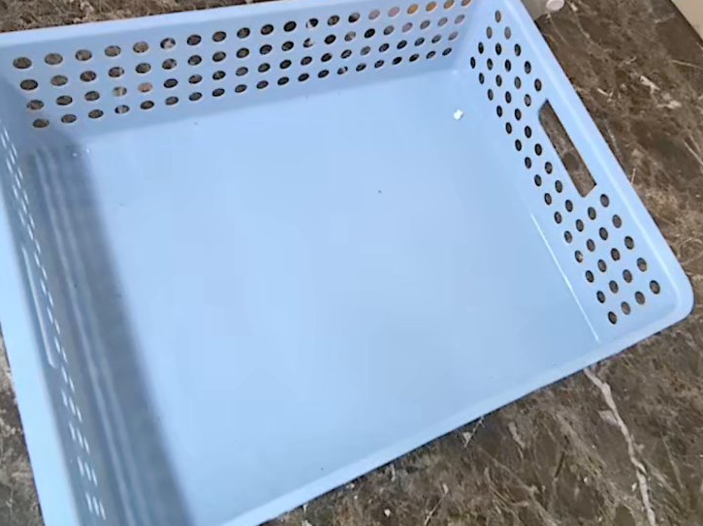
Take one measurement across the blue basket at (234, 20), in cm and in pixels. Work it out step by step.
Actual size ≈ 34.3 cm
Opposite edges: (3, 336), (561, 69)
Size in pixels = √((561 - 3)² + (336 - 69)²) = 619 px
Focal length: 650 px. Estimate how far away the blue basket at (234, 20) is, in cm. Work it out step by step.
Distance from the camera = focal length · actual size / size in pixels = 650 · 34.3 / 619 = 36.0 cm
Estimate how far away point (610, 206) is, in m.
0.41
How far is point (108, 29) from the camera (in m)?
0.35
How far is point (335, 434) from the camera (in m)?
0.36
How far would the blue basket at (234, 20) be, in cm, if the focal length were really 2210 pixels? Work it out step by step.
Distance from the camera = focal length · actual size / size in pixels = 2210 · 34.3 / 619 = 122.5 cm
